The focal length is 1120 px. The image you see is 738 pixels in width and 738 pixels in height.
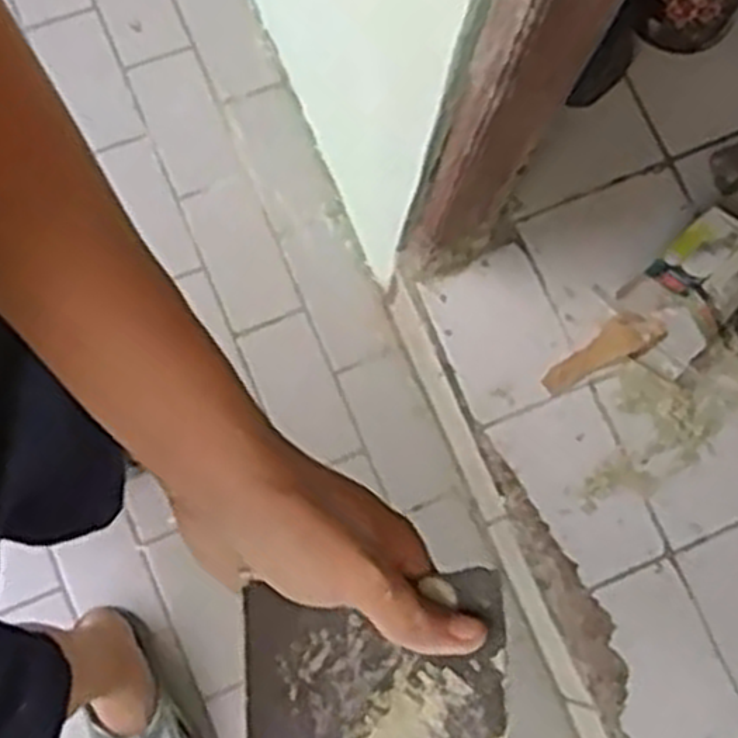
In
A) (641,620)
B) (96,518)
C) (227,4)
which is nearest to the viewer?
(96,518)

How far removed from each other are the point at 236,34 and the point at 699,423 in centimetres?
81.0

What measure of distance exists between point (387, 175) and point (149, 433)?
1071 millimetres

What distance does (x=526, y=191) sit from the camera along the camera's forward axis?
1.349m

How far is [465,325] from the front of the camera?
1.312m

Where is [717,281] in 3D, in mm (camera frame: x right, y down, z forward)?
(399, -100, 1276)

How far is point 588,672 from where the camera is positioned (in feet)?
4.134

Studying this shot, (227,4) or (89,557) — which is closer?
(89,557)

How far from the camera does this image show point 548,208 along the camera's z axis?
1345 mm

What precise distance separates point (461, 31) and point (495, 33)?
44 mm

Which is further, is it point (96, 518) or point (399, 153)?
point (399, 153)

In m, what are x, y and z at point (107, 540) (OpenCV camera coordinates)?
(-0.323, 0.212, 1.385)

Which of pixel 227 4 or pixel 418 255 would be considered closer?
pixel 418 255

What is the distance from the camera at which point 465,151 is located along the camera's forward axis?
38.89 inches

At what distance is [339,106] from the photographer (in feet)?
4.915

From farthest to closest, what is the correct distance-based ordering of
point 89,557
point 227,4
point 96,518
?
1. point 227,4
2. point 89,557
3. point 96,518

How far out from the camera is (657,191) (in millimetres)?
1356

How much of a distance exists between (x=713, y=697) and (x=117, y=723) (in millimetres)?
667

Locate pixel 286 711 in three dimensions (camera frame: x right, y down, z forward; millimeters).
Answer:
(-36, 147, 480)

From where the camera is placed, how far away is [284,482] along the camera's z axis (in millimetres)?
440

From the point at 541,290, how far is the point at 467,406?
171 millimetres

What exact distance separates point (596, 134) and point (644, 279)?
0.196 meters

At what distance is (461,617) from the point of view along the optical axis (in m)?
0.475
